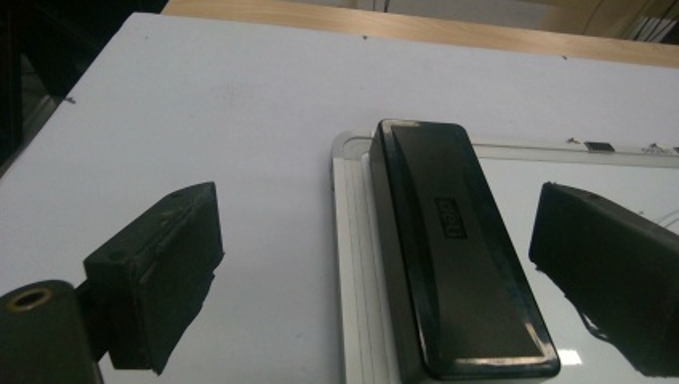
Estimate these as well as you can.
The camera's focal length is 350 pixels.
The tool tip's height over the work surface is 2.4 in.
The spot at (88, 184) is 0.0 in above the work surface.
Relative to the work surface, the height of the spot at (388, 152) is 1.5 in.
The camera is 6.0 in above the work surface.
